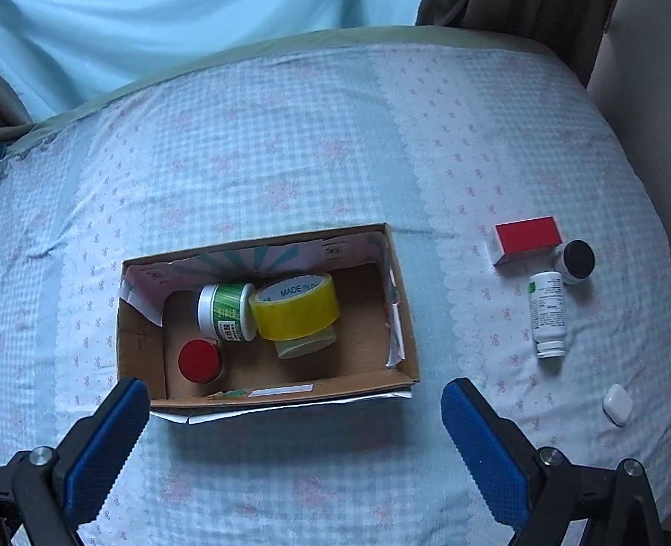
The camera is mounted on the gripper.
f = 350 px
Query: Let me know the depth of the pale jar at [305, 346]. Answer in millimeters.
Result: Looking through the camera, the pale jar at [305, 346] is about 366 mm away.
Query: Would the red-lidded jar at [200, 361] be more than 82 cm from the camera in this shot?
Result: no
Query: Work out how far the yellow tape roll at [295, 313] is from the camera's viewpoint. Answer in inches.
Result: From where the picture was taken, the yellow tape roll at [295, 313] is about 13.5 in away.
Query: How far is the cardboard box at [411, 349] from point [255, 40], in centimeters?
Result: Straight-line distance, the cardboard box at [411, 349] to point [255, 40]: 90.7 cm.
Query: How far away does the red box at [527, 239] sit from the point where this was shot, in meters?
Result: The distance between the lens and the red box at [527, 239] is 0.404 m.
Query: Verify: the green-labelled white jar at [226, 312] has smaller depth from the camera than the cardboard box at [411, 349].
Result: no
